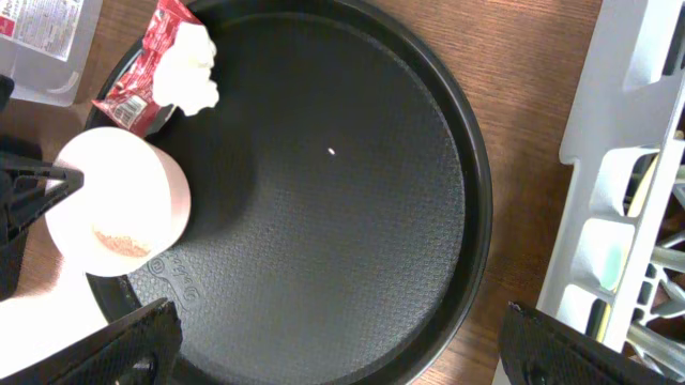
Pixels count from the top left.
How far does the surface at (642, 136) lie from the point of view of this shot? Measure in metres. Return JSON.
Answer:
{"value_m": 0.174}
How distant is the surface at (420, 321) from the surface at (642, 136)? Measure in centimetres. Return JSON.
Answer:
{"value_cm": 18.8}
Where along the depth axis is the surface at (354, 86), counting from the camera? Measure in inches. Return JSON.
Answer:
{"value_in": 11.2}
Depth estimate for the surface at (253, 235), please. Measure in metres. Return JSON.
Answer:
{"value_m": 0.304}
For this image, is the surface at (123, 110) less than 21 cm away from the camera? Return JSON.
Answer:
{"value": false}
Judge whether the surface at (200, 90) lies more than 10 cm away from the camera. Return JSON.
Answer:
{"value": true}
